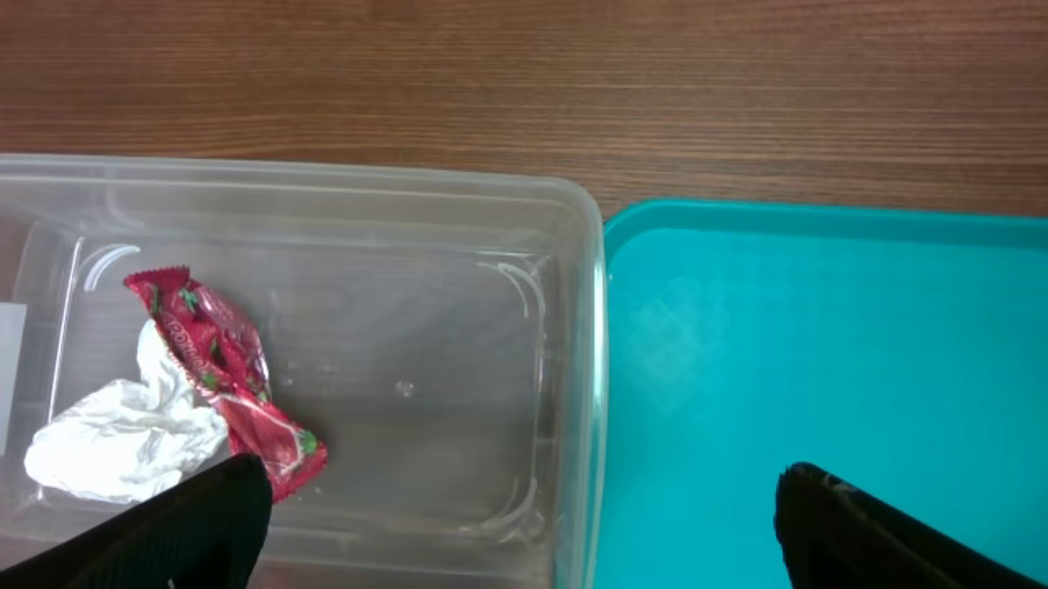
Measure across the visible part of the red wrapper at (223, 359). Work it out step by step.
Actual size ≈ 12.9 cm
Opposite edges: (165, 268), (303, 483)
Size in pixels = √((303 - 165)² + (483 - 268)²) = 255 px
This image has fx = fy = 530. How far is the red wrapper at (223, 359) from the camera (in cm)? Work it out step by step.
Depth = focal length × actual size / size in pixels = 530 × 12.9 / 255 = 26.8 cm
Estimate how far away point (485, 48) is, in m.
0.332
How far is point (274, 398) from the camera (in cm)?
30.8
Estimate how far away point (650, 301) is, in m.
0.305
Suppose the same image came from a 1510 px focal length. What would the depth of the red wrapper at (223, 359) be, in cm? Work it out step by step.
Depth = focal length × actual size / size in pixels = 1510 × 12.9 / 255 = 76.4 cm
